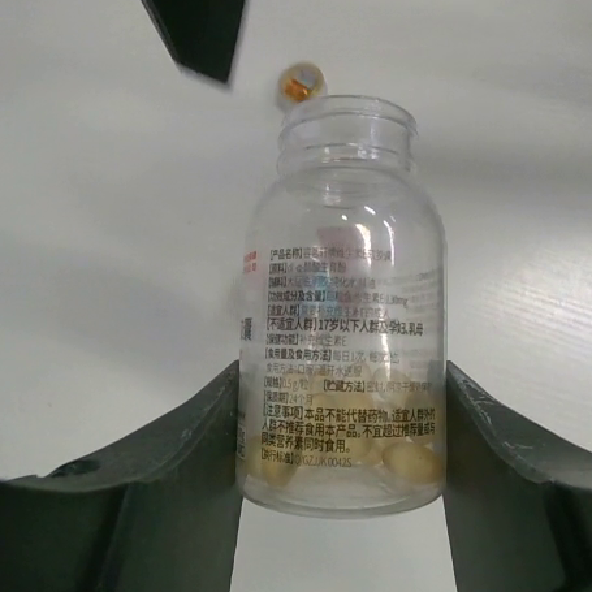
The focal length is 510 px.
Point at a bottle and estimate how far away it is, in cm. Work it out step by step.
Position in the image: (341, 437)
Endpoints: (341, 96), (341, 517)
Span in pixels = 517 − 96 = 421 px
True span ≈ 9.3 cm
Distance = focal length × true span / span in pixels = 510 × 9.3 / 421 = 11.3 cm
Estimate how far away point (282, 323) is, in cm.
10.8
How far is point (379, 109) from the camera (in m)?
0.12
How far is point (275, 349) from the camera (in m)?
0.11
